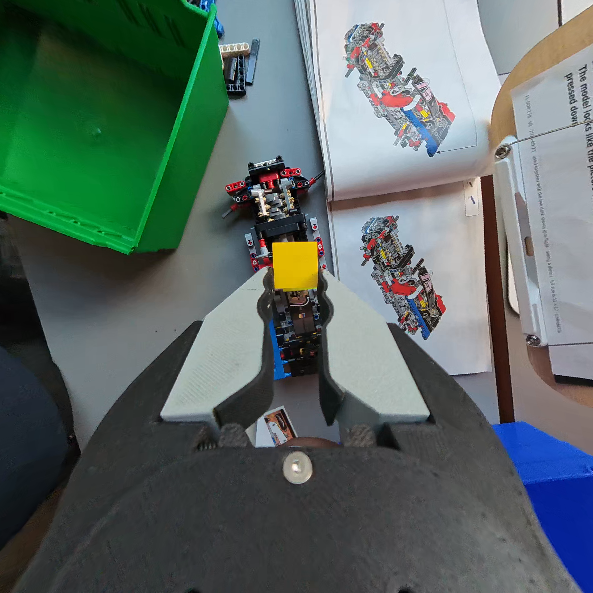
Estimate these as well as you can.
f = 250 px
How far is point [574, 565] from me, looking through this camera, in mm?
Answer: 295
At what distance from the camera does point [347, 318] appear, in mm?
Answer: 97
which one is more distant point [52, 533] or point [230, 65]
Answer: point [230, 65]
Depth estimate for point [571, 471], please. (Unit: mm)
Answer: 252
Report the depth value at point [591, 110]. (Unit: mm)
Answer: 196
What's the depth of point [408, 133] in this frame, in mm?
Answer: 267
